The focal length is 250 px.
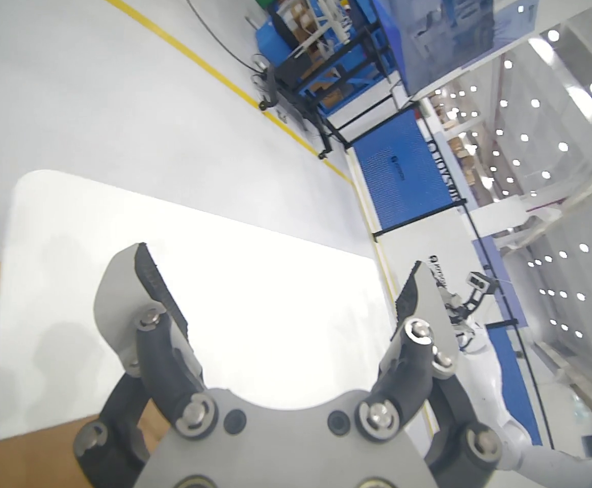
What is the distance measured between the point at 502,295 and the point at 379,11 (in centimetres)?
286.9

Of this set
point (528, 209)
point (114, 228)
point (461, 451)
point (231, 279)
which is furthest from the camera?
point (528, 209)

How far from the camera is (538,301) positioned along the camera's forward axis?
176.26 inches

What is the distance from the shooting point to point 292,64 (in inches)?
81.78

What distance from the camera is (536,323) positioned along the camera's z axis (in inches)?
174.70

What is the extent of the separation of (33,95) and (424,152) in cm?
365.8

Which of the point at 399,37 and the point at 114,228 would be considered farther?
the point at 399,37

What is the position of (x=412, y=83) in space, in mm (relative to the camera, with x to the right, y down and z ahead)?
(1095, -1515, 2291)

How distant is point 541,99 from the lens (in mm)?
3900

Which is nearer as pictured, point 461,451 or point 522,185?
point 461,451

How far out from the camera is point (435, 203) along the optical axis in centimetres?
306.0

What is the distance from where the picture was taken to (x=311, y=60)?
7.362ft

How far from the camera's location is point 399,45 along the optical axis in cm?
190.6

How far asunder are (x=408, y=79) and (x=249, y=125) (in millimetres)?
1590

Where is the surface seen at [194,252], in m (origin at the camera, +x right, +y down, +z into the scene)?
(-0.132, 0.012, 0.313)

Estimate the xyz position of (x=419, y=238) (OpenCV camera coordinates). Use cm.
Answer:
(156.7, -7.4, 312.2)

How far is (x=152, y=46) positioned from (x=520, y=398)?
159.69 inches

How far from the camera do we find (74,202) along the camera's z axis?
217 millimetres

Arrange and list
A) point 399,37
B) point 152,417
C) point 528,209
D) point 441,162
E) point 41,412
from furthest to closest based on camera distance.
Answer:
point 528,209 > point 441,162 > point 399,37 > point 152,417 > point 41,412

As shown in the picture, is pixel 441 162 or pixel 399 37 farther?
pixel 441 162

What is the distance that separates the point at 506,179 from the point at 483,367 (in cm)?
535.6

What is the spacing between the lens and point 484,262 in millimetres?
2669

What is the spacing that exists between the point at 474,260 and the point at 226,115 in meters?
2.90
